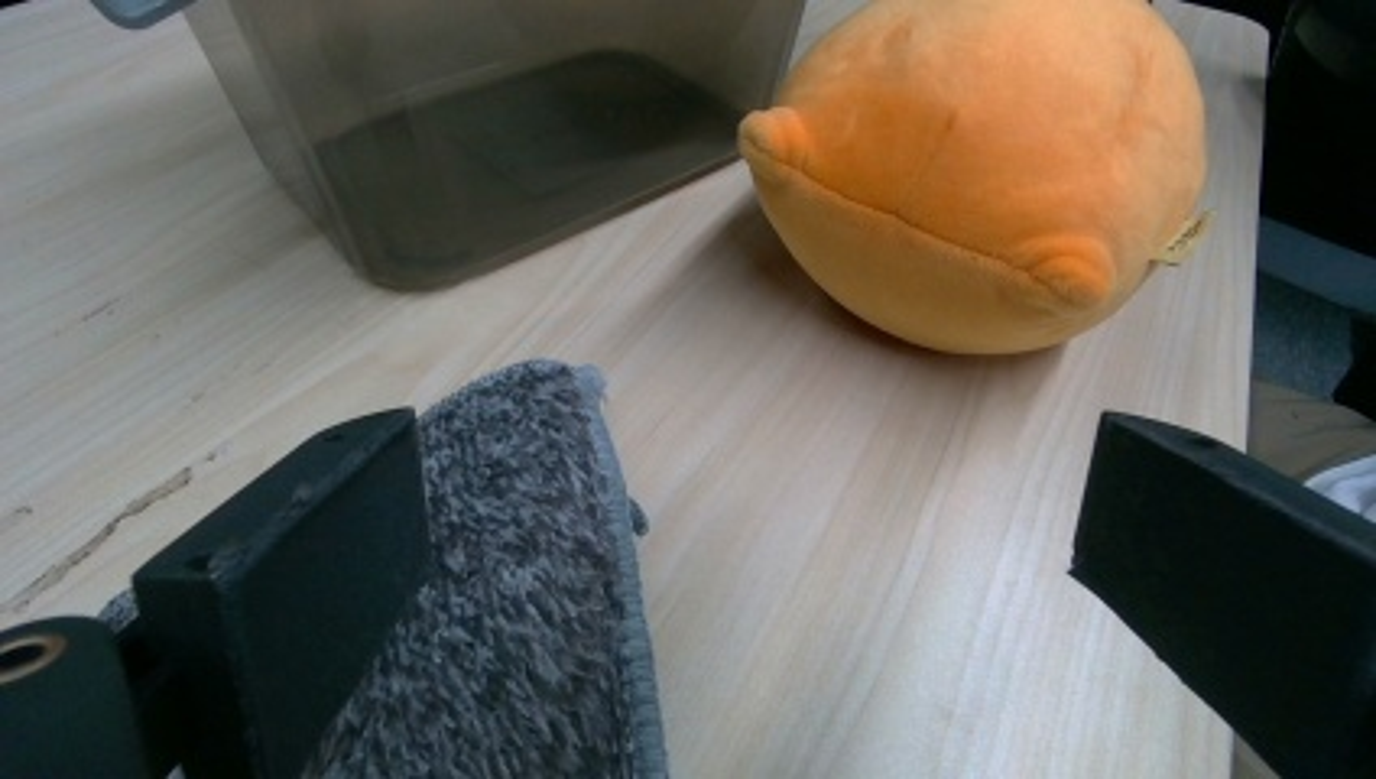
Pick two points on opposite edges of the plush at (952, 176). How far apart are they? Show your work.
Physical size ≈ 12.8 cm
Edges: (754, 176), (1202, 176)
Size in the image = 1202 − 754 = 448 px
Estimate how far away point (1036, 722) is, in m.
0.17
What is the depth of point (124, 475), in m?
0.19
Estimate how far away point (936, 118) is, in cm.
18.0
